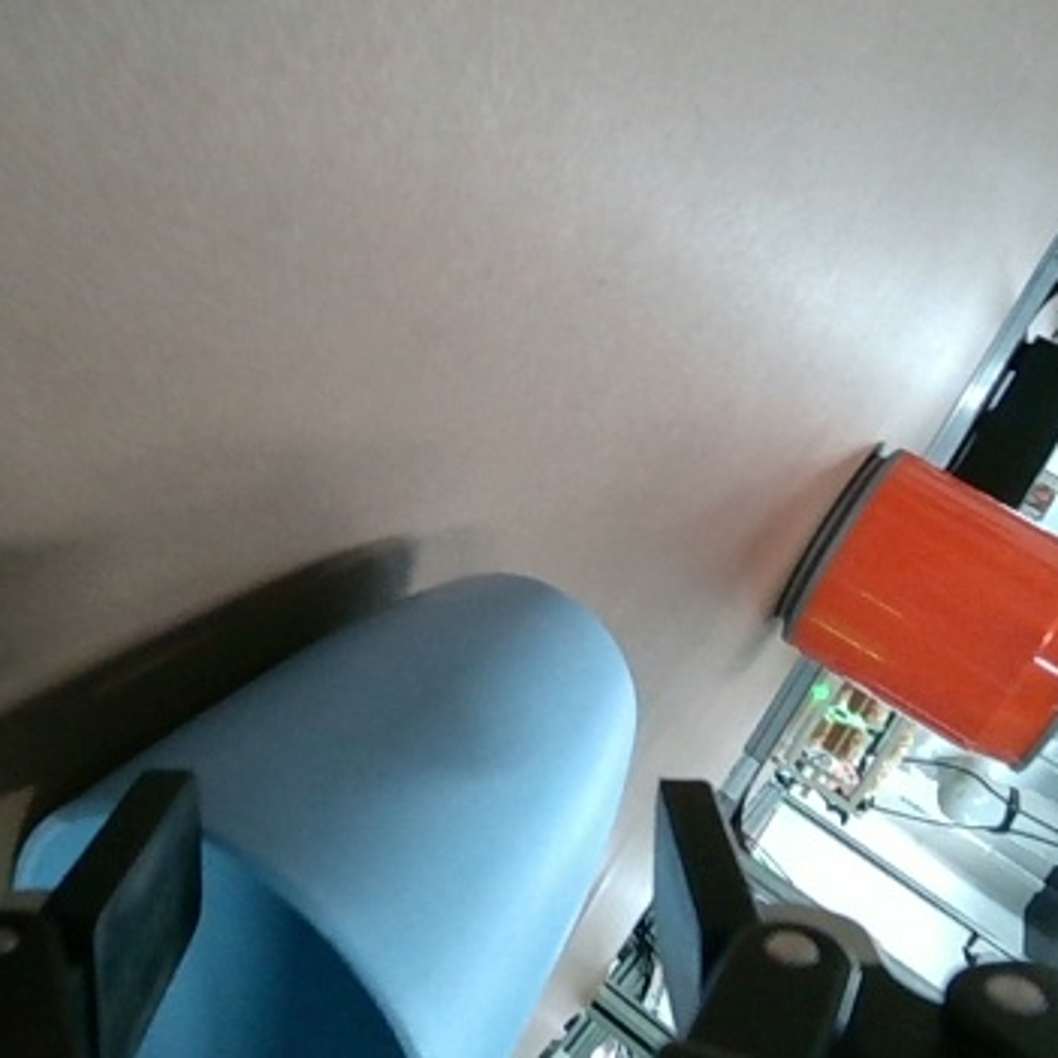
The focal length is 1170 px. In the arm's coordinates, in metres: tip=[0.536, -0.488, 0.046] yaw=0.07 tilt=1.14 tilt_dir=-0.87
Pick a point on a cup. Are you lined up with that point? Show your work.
Cup: pixel (405, 785)
Going straight down, the gripper lands at: (407, 857)
Offset right in the picture ≈ 0.009 m
Offset up in the picture ≈ -0.003 m
Picture right, in the arm's axes = (cos(yaw), sin(yaw)) = (cos(0.07), sin(0.07)) = (0.998, 0.070)
Picture up, in the arm's axes = (-sin(yaw), cos(yaw)) = (-0.070, 0.998)
Move = offset right × picture right + offset up × picture up = 0.009 × (0.998, 0.070) + (-0.003) × (-0.070, 0.998) = (0.009, -0.002) m
New position = tip + move = (0.536, -0.488) + (0.009, -0.002) = (0.545, -0.490) m
Length of the move = √(0.009² + (-0.002)²) = 0.009 m
Lined up (within 0.02 m)? 0.009 < 0.02, so yes
